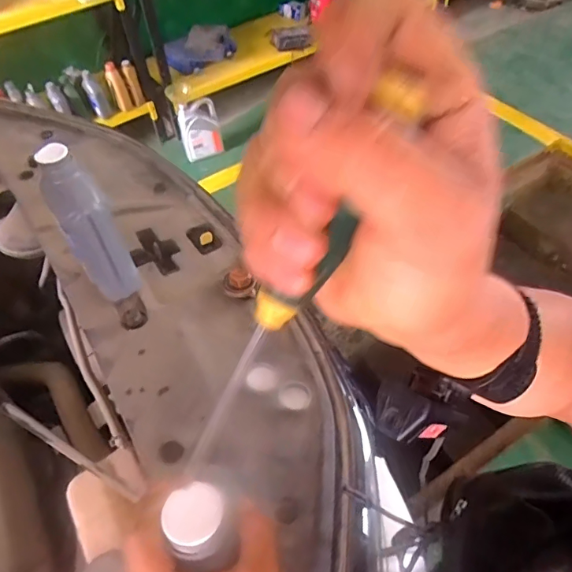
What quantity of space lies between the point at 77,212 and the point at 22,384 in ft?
1.598

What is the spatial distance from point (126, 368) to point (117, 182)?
43.7 cm

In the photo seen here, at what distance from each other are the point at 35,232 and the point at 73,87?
1.668m

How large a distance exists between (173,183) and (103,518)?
561 millimetres

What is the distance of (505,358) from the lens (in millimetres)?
242

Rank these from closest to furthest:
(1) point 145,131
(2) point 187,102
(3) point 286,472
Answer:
(3) point 286,472, (2) point 187,102, (1) point 145,131

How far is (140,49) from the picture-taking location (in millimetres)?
2151

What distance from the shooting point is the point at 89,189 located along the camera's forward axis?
0.560m

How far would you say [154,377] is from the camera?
0.586m

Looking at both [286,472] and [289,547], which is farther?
[286,472]

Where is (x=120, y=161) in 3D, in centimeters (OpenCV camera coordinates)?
(-32.5, -24.6, 90.1)

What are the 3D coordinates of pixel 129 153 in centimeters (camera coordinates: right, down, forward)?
(-30.8, -26.2, 90.2)

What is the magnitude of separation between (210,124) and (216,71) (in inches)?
14.80

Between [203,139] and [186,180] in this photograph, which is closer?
[186,180]

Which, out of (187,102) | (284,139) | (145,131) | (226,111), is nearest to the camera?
(284,139)

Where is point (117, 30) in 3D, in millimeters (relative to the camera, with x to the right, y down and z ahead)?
(-824, -1246, 2233)

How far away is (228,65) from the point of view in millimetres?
2399

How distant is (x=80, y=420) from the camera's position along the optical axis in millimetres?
700

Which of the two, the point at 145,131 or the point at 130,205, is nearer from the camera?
the point at 130,205

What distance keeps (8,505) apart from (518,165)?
221.3cm

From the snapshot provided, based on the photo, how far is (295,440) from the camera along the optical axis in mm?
541

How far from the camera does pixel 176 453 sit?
51.7 cm

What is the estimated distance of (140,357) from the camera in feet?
1.989
